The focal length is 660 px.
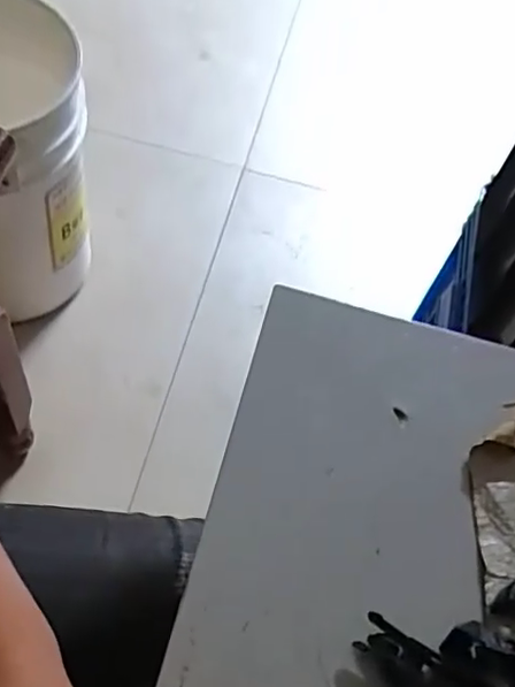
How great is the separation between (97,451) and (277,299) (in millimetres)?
656

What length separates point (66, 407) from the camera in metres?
1.002

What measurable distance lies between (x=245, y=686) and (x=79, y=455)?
768mm

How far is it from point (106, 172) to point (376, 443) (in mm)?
1017

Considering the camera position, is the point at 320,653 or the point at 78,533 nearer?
the point at 320,653

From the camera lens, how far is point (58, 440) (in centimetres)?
100.0

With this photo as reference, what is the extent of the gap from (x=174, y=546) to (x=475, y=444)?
0.203 m

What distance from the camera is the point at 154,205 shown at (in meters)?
1.294

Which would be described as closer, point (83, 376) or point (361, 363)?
point (361, 363)

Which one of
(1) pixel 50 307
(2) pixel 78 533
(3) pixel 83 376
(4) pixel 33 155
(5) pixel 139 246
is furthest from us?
(5) pixel 139 246

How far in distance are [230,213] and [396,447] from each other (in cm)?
96.2

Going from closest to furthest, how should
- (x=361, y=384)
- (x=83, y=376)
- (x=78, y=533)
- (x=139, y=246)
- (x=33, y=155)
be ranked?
(x=361, y=384) < (x=78, y=533) < (x=33, y=155) < (x=83, y=376) < (x=139, y=246)

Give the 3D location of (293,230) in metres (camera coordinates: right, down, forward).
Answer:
(0.062, -0.197, 1.330)

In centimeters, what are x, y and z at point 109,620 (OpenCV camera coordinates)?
(-10.0, 18.7, 41.5)

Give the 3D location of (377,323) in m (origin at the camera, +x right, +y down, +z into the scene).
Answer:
(0.074, -0.009, 0.436)

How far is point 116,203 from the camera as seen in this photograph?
50.48 inches

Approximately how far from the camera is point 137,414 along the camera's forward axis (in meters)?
1.019

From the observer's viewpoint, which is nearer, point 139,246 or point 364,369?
point 364,369

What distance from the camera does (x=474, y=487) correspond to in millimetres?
376

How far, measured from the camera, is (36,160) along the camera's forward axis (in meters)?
0.864

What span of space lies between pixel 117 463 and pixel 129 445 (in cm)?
3.3

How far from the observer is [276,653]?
301mm

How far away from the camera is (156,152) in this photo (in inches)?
50.80
